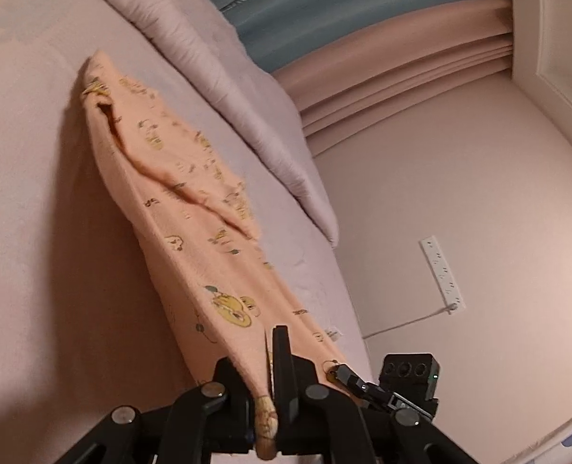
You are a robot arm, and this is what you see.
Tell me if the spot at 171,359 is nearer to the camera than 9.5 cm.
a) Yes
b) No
b
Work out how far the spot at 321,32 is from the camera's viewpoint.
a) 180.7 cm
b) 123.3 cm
b
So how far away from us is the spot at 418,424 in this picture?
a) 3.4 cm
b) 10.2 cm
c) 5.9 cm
c
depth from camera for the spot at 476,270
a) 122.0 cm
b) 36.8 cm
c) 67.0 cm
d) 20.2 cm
a
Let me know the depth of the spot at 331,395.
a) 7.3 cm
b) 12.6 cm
a
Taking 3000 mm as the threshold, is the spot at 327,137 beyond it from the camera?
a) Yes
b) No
b
